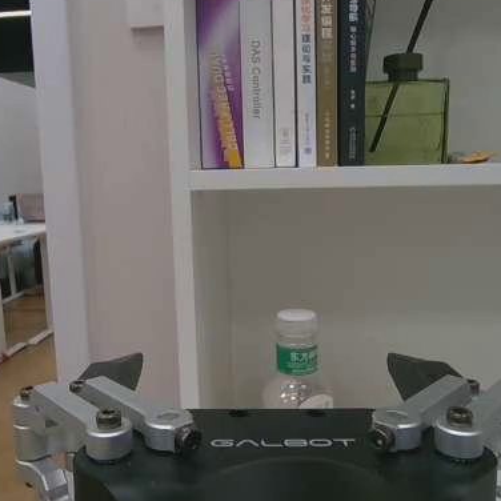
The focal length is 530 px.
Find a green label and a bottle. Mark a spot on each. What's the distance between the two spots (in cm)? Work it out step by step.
Green label: pixel (295, 361), depth ≈ 50.2 cm
Bottle: pixel (297, 388), depth ≈ 50.4 cm
Gap in the image plane ≈ 2.6 cm
Depth gap = 50.4 − 50.2 = 0.2 cm
Distance = √(gap in the image plane² + depth gap²) = √(2.6² + 0.2²) = 2.6 cm
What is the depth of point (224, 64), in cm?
51.1
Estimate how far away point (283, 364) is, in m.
0.50
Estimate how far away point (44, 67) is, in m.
0.71
